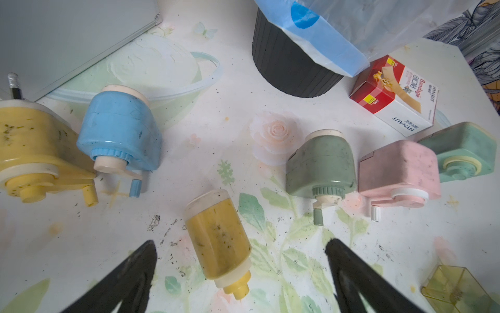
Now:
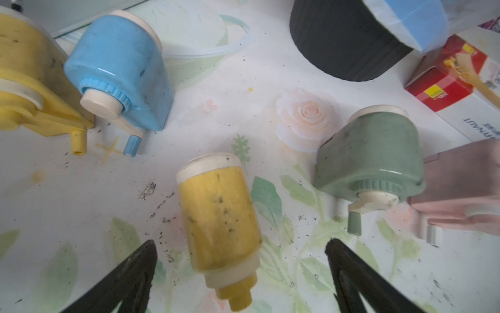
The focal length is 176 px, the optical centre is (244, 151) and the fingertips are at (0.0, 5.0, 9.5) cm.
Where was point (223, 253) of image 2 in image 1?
[226, 263]
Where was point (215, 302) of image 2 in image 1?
[222, 298]
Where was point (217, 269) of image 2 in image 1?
[222, 274]
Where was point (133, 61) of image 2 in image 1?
[133, 127]
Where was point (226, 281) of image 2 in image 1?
[230, 281]
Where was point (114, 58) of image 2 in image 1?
[118, 129]
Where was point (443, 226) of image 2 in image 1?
[380, 205]
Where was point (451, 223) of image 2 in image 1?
[384, 203]
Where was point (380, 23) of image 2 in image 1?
[318, 64]
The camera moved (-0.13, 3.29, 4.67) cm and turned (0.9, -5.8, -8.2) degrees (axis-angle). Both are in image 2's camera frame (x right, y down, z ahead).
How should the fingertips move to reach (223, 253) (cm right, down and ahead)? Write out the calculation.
Match in image 1: (226, 263)
Lens distortion: small, but non-square pixels can throw off triangulation
Estimated depth ≈ 9.4 cm
Right of the camera ≈ -1.1 cm
Down from the camera ≈ 5.1 cm
From the fingertips = (right, down, depth) - fingertips = (-1.1, 5.1, 9.4) - (0.0, 5.0, 9.5) = (-1.1, 0.1, -0.1) cm
Between the fingers? yes
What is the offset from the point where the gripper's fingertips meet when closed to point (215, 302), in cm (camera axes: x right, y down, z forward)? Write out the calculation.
Match in image 1: (222, 298)
Lens distortion: small
With the camera's turn undone = (222, 298) rotated by (-0.9, 5.8, 8.2) degrees = (219, 297)
Parallax in y = 297 - 302 = -5 px, too small to triangulate
Estimated depth ≈ 15.5 cm
Right of the camera ≈ -2.6 cm
Down from the camera ≈ 12.5 cm
From the fingertips = (right, down, depth) - fingertips = (-2.6, 12.5, 15.5) - (0.0, 5.0, 9.5) = (-2.6, 7.5, 6.0) cm
Between the fingers? no
